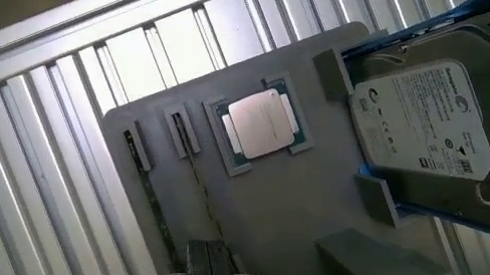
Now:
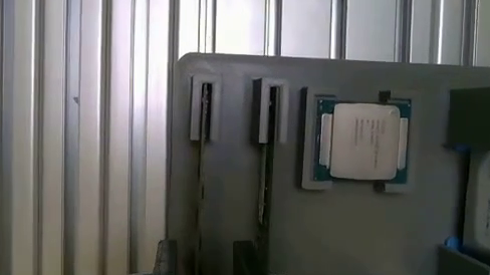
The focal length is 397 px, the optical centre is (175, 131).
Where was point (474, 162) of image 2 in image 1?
[350, 104]
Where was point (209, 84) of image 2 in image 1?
[127, 131]
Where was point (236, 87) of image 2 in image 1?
[153, 121]
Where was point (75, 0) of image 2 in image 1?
[12, 104]
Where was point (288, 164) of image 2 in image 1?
[215, 161]
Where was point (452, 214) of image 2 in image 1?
[354, 147]
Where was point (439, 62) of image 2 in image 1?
[299, 38]
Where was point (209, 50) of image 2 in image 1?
[125, 101]
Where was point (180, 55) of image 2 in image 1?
[104, 114]
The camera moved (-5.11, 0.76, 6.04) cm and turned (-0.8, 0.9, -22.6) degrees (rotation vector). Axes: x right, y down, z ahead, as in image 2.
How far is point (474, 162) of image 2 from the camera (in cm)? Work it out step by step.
Same point in image 1: (350, 104)
Lens distortion: small
Corrected for the turn = (350, 104) rotated by (0.8, -0.9, 22.6) degrees = (341, 166)
Parallax in x = 341 - 474 = -133 px
Pixels from centre = 341 - 175 = 166 px
Depth = (focal length × move right - pixels from centre × move ahead) / parallax = (397 × (-5.11) - 166 × 6.04) / (-133) = (-2028.67 - 1002.64) / (-133) = -3031.31 / (-133) = 22.8 cm
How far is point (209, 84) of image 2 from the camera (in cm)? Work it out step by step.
Same point in image 1: (127, 131)
Lens distortion: small
Corrected for the turn = (127, 131) rotated by (0.8, -0.9, 22.6) degrees = (126, 106)
Parallax in x = 126 - 209 = -83 px
Pixels from centre = 126 - 175 = -49 px
Depth = (focal length × move right - pixels from centre × move ahead) / parallax = (397 × (-5.11) - (-49) × 6.04) / (-83) = (-2028.67 - (-295.96)) / (-83) = -1732.71 / (-83) = 20.9 cm
